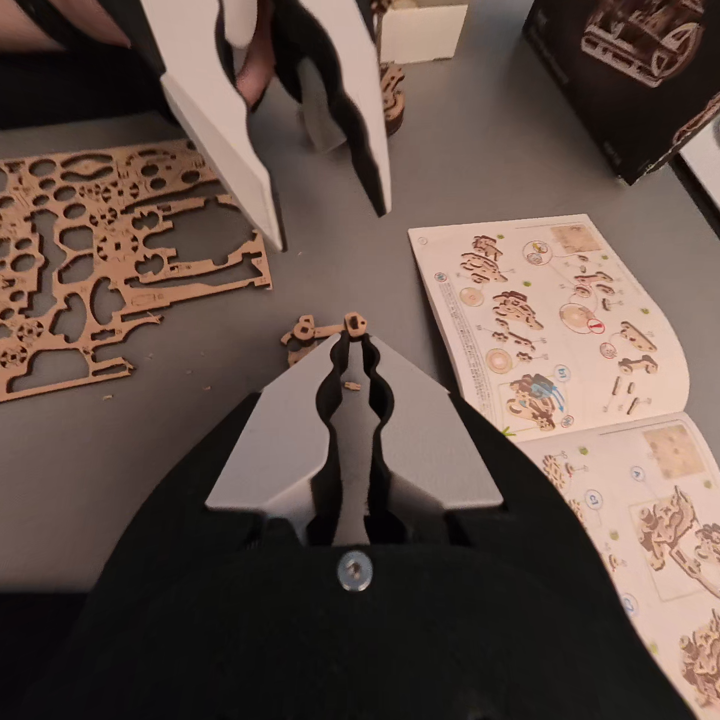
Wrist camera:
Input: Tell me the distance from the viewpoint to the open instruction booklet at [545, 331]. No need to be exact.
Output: 18 centimetres
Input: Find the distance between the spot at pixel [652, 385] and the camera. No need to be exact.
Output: 18 centimetres
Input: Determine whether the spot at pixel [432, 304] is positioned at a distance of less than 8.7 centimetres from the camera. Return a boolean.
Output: False
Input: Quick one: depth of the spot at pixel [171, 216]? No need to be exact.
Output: 20 centimetres
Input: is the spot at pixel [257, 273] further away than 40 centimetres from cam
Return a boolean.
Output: False
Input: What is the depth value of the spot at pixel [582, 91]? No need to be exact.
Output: 25 centimetres
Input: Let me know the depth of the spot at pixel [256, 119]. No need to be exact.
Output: 23 centimetres
